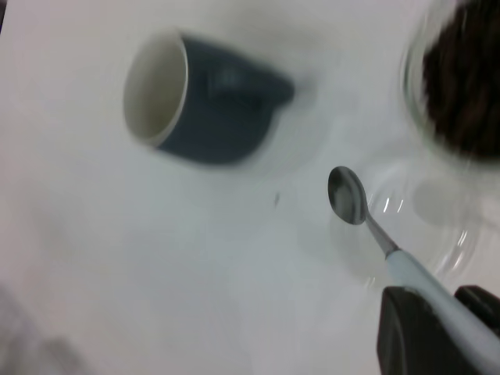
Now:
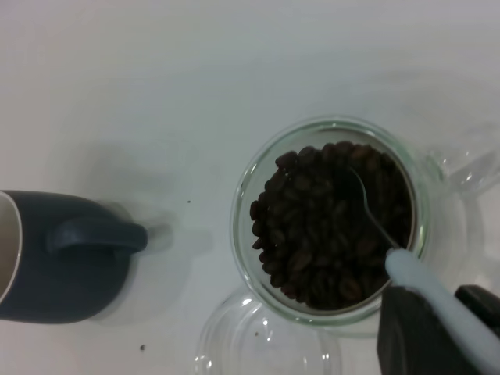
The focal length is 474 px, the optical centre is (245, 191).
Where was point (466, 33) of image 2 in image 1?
out of view
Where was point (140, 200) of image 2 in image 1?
[285, 59]
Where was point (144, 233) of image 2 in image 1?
[293, 86]
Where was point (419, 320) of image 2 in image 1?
on the gripper
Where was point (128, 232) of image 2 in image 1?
[278, 85]
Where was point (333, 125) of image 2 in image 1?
out of view
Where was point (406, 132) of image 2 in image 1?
out of view
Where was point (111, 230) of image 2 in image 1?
[264, 80]
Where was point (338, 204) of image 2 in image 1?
out of view
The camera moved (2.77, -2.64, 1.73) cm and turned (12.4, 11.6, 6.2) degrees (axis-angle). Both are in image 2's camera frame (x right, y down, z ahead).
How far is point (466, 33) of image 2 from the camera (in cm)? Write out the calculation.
In image 1: out of view, so can't triangulate
Depth by eye ≈ 25.5 cm
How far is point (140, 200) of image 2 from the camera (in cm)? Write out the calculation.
In image 1: (285, 59)
Lens distortion: small
With the camera's turn undone = (285, 59) rotated by (-12.4, -11.6, -6.2) degrees = (180, 166)
Shift in x = 180 - 140 = 40 px
Pixels from centre = 180 - 245 = -65 px
Depth = (focal length * move right - pixels from centre * move ahead) / shift = (474 * 2.77 - (-65) * 1.73) / 40 = (1312.98 - (-112.45)) / 40 = 1425.43 / 40 = 35.6 cm
